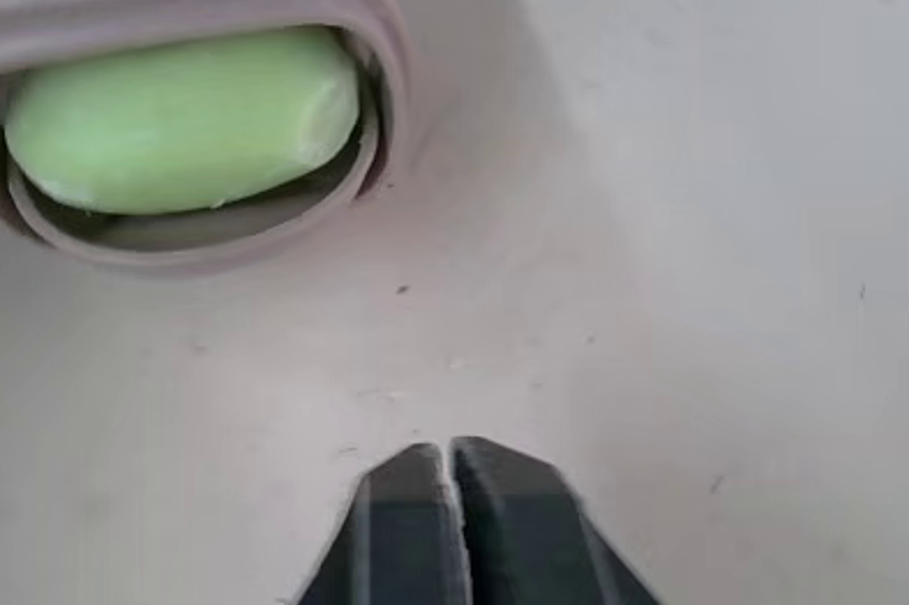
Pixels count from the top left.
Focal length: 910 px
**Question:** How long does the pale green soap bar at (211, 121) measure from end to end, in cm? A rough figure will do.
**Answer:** 4

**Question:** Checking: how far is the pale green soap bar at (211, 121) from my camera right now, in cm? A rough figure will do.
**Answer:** 11

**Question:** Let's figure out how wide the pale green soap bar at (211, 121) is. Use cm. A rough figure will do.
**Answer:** 2

